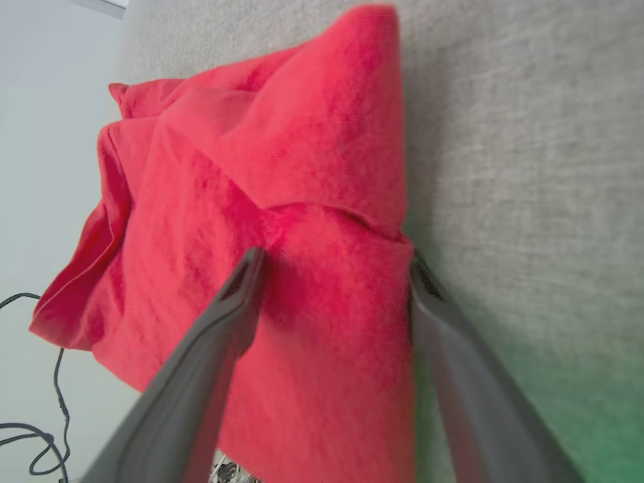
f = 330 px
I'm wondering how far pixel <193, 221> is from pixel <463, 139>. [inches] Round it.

around 4 inches

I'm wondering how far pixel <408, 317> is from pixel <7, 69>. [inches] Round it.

around 37 inches

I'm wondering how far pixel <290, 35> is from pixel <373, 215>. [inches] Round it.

around 4 inches

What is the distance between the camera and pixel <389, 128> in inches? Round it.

around 3 inches

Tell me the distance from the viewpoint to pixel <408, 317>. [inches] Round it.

around 4 inches

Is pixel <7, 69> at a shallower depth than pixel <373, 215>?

no

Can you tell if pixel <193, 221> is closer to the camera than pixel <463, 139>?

no

